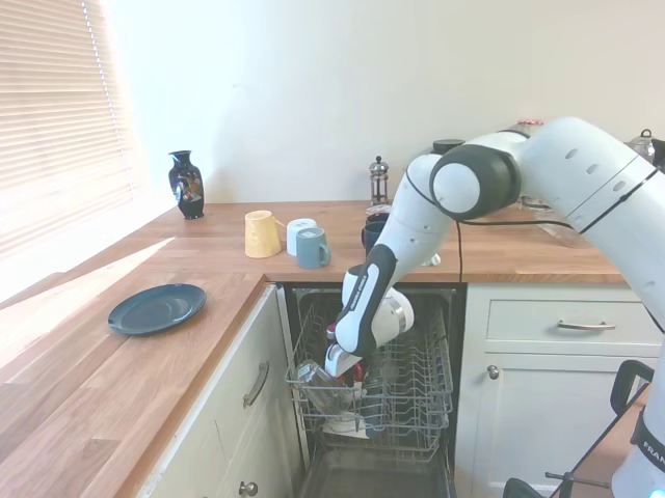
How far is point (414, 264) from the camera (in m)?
0.733
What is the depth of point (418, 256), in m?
0.727
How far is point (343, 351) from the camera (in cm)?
94.4
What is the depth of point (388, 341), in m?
0.826
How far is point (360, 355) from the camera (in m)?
0.811
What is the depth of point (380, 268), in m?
0.739
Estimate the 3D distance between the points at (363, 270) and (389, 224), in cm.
18.9
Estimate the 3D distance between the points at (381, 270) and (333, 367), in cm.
32.1
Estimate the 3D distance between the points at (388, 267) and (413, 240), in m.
0.064
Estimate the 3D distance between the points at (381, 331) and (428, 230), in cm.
22.6
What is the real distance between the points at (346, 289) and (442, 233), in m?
0.274
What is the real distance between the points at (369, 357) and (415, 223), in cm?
28.4
